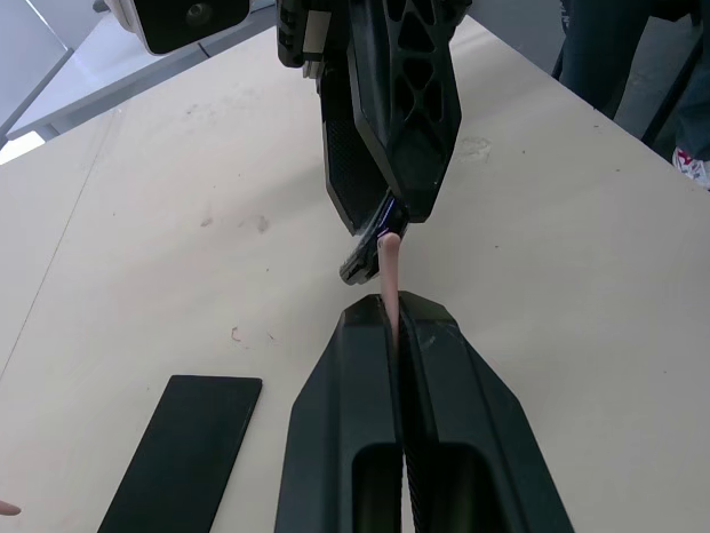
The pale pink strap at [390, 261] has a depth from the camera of 8.7 cm.
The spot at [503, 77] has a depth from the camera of 29.6 cm.
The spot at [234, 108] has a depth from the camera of 42.8 cm.
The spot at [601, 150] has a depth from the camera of 22.2 cm.
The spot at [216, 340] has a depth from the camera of 23.2 cm.
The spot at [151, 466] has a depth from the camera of 19.3 cm.
